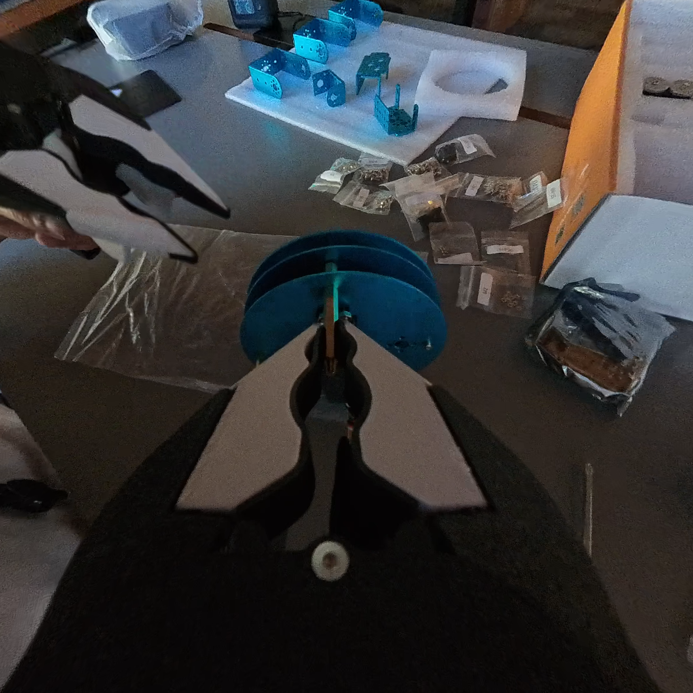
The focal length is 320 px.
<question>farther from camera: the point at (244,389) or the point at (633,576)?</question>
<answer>the point at (633,576)</answer>
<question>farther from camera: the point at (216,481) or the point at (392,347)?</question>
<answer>the point at (392,347)</answer>
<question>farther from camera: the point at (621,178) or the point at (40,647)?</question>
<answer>the point at (621,178)</answer>
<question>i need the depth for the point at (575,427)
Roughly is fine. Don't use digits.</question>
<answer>twenty-two centimetres</answer>
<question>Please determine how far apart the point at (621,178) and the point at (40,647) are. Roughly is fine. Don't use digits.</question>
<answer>thirty-one centimetres</answer>
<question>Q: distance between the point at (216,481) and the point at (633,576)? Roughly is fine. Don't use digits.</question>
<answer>twenty-four centimetres</answer>
